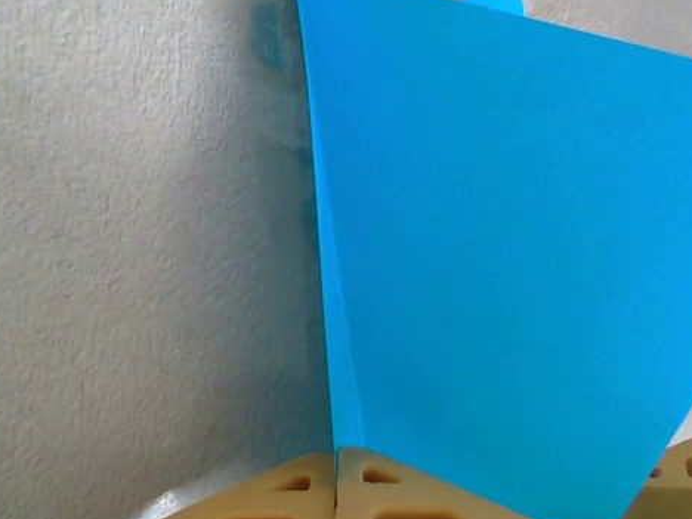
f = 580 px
A string stretched from the point at (x=306, y=98) to the plane at pixel (x=527, y=241) would measure 0.047 meters.
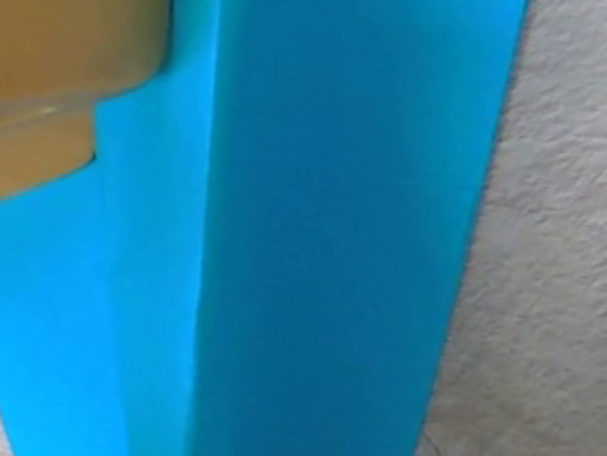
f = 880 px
A string stretched from the point at (x=18, y=372) to the paper at pixel (x=354, y=223) would measure 0.058 meters.
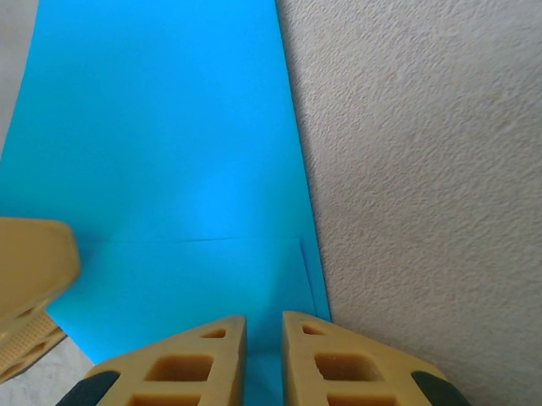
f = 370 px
A string stretched from the flat paper at pixel (x=163, y=143) to the point at (x=6, y=354) would measure 0.073 meters.
